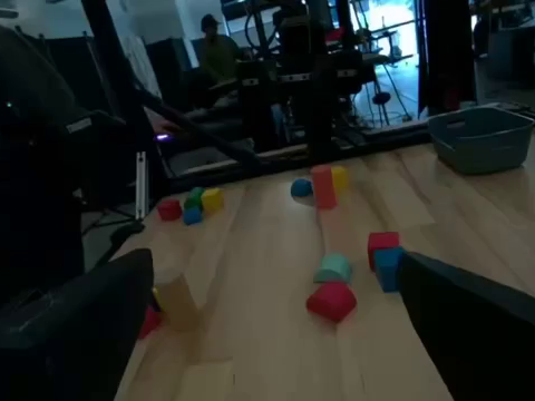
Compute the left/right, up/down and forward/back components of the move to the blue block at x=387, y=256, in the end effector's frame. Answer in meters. In the end effector's own frame, reaching the blue block at x=387, y=256 takes a move of 0.125 m to the right, 0.115 m down and 0.212 m forward.
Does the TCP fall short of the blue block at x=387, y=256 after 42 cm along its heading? Nope
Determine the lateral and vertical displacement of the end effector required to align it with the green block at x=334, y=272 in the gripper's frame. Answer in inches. Move the gripper 3.2 in to the right and 5.6 in down.
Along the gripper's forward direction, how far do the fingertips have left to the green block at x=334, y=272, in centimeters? Approximately 22.7 cm.
